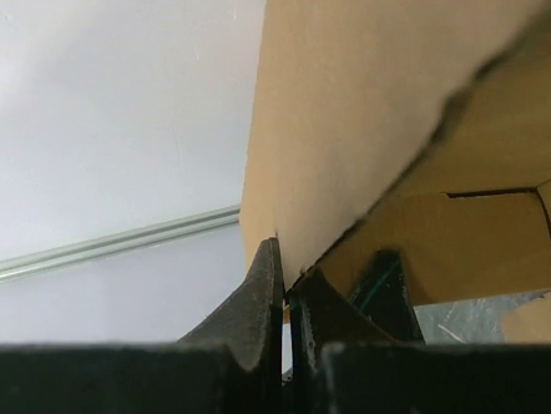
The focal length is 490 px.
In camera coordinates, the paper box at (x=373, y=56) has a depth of 0.087 meters.
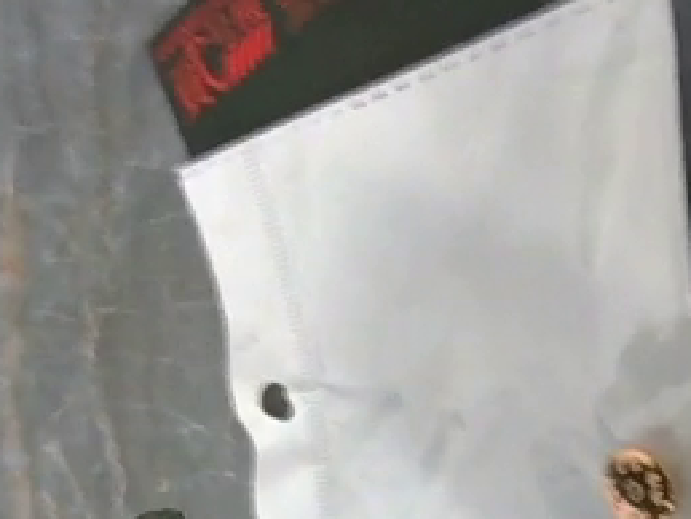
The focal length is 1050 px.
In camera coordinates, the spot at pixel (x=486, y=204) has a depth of 0.158 meters.
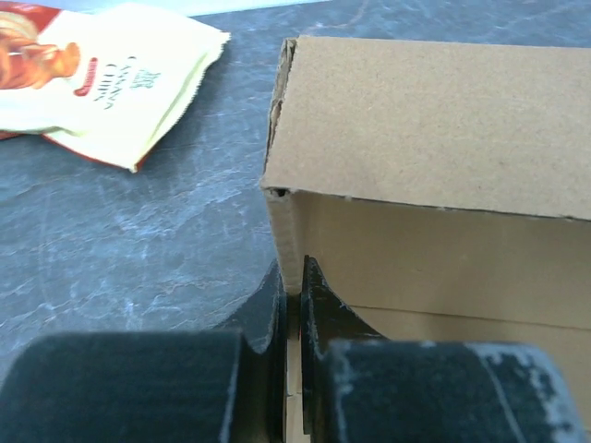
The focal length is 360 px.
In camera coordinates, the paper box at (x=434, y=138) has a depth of 0.087 meters.
